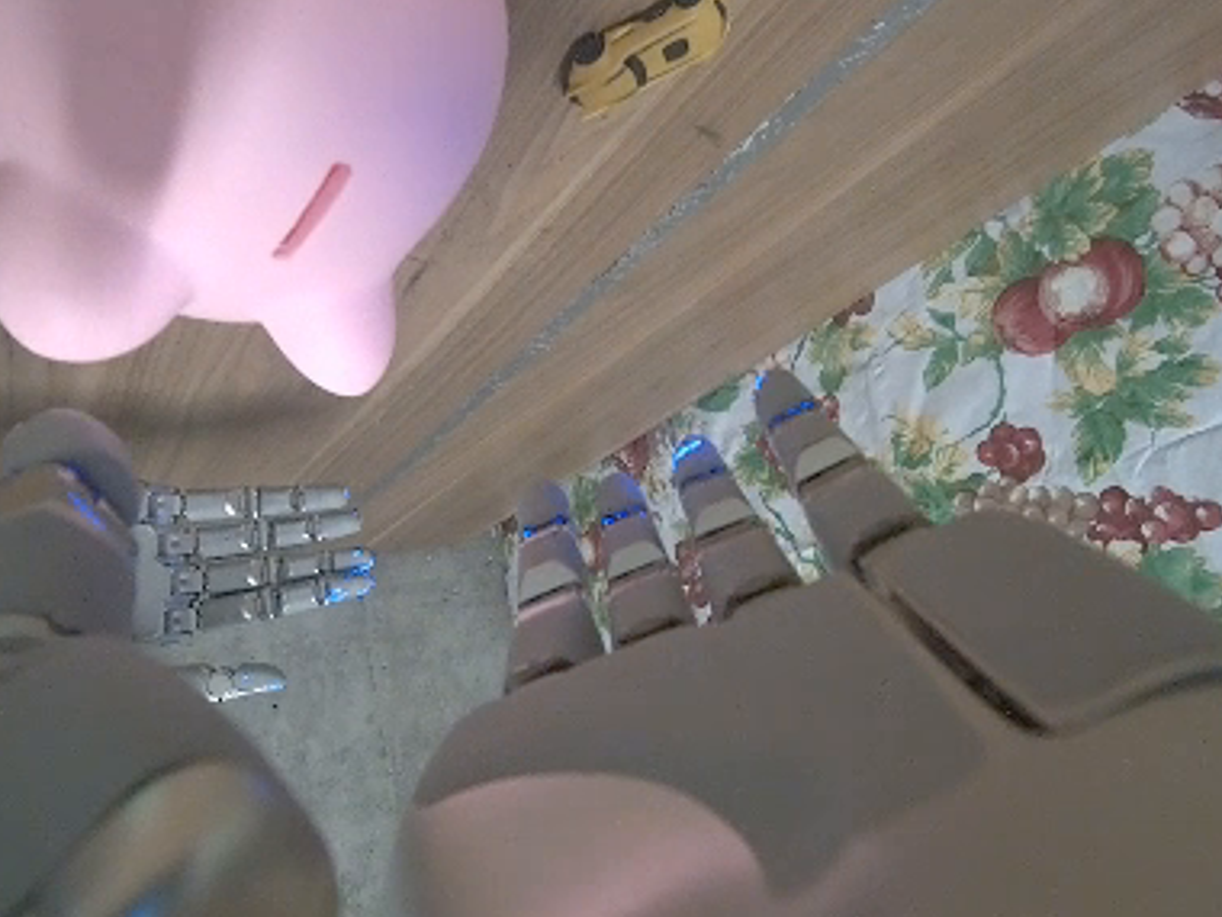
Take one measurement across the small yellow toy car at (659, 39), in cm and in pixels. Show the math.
Actual size: about 7.0 cm
Endpoints: (564, 88), (724, 6)
Size in pixels = sqrt((724 - 564)^2 + (88 - 6)^2) = 180 px
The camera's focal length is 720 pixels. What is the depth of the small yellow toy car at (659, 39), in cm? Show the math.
Distance = focal length * actual size / size in pixels = 720 * 7.0 / 180 = 28.0 cm
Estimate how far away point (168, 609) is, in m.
0.405
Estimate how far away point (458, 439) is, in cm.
66.3
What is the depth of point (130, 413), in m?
0.459
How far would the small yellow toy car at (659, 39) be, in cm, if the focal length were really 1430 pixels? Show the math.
Distance = focal length * actual size / size in pixels = 1430 * 7.0 / 180 = 55.6 cm
